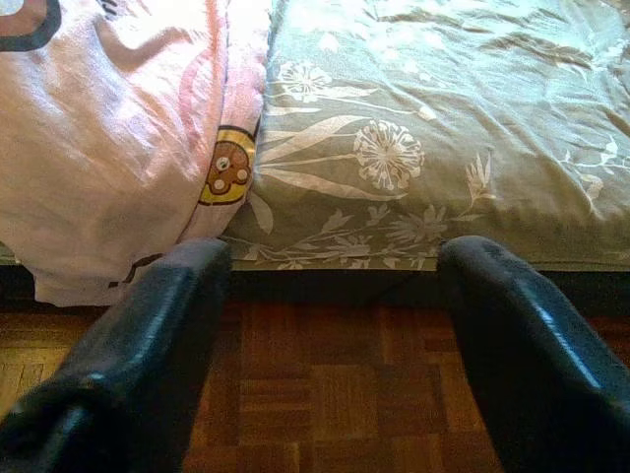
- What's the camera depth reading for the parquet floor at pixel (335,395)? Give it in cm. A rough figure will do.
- 78 cm
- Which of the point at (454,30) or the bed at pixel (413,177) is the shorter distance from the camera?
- the bed at pixel (413,177)
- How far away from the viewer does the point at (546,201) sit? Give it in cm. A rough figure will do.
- 50 cm
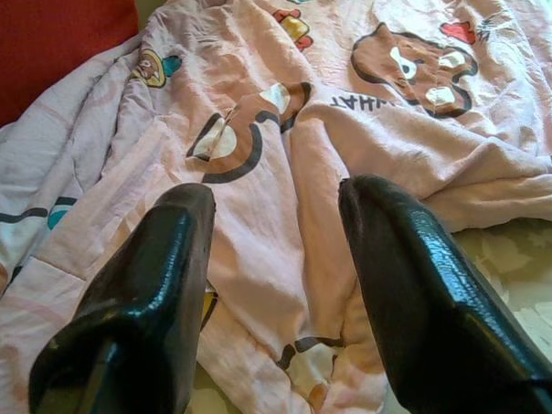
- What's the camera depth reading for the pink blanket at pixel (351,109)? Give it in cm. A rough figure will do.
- 38 cm
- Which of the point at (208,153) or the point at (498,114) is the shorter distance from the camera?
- the point at (208,153)
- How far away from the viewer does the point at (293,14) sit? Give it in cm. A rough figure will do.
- 67 cm
